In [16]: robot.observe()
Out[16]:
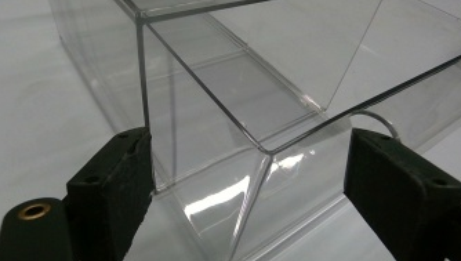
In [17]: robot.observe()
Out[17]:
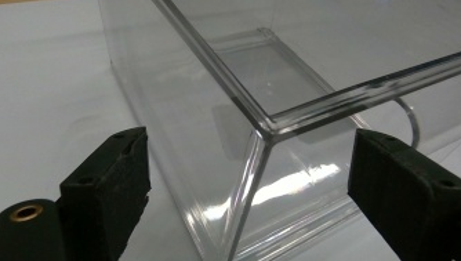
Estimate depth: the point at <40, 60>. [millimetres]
234 mm.
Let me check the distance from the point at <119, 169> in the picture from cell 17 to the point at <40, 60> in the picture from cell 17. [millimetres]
211 mm.
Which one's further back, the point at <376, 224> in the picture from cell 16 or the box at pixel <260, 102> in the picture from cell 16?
The box at pixel <260, 102> in the picture from cell 16.
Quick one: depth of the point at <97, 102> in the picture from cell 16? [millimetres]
221 mm.
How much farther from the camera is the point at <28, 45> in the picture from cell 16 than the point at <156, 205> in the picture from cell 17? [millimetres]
93 mm.
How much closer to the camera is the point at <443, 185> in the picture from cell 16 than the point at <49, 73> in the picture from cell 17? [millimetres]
155 mm.
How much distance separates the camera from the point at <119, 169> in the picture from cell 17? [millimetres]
76 mm.
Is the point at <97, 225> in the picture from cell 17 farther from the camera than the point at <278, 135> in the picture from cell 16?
Nope.
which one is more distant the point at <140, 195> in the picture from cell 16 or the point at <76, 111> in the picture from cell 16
The point at <76, 111> in the picture from cell 16.
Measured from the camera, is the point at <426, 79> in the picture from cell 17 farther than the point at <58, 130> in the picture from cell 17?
Nope.
